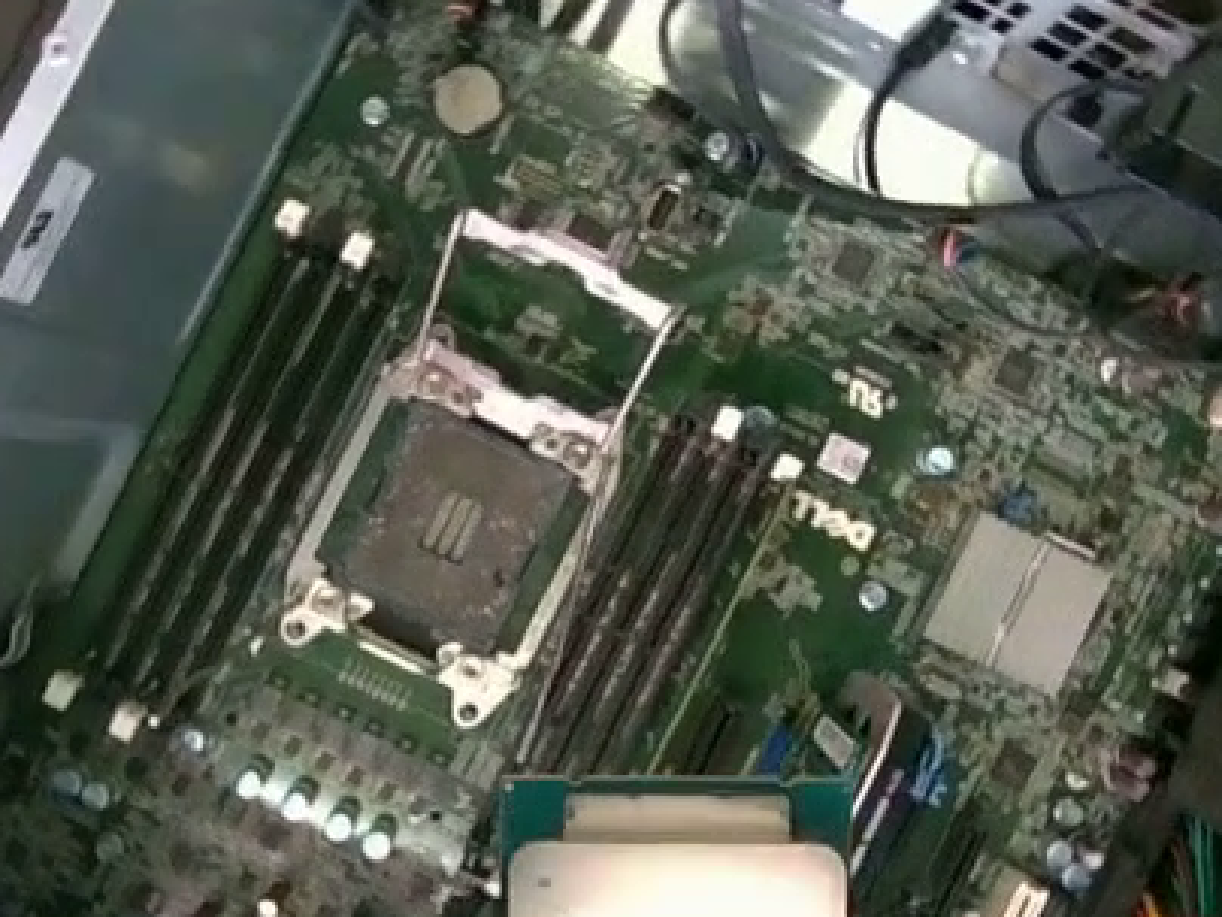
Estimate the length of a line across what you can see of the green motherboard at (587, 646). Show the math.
Real size ≈ 30.4 cm
Opposite edges: (159, 426), (1071, 895)
Size in pixels = √((1071 − 159)² + (895 − 426)²) = 1026 px
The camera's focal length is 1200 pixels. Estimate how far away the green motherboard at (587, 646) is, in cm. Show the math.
Depth = focal length × real size / size in pixels = 1200 × 30.4 / 1026 = 35.6 cm
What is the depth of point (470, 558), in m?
0.352
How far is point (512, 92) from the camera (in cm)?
35.5
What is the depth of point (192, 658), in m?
0.347
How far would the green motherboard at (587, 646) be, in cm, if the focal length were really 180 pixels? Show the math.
Depth = focal length × real size / size in pixels = 180 × 30.4 / 1026 = 5.3 cm
